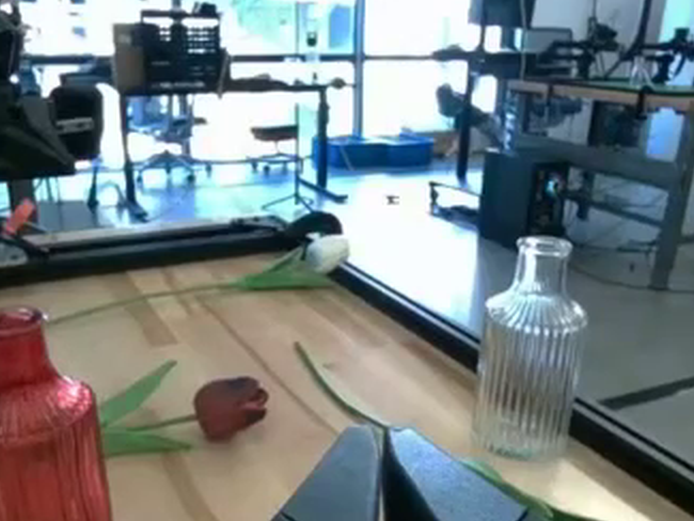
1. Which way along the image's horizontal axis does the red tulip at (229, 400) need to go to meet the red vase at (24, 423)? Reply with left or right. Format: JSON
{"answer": "left"}
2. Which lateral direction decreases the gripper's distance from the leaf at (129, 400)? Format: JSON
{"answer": "left"}
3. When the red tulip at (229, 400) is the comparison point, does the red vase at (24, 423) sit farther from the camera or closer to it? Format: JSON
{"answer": "closer"}
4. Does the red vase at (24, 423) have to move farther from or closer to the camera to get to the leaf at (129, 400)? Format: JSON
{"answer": "farther"}
